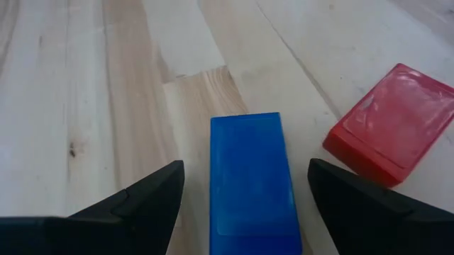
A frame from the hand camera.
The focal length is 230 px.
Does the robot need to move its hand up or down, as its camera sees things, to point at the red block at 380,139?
up
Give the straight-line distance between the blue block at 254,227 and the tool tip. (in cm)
2.9
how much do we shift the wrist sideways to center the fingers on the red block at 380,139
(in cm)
right by 5.7
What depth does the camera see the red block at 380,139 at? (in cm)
10.0
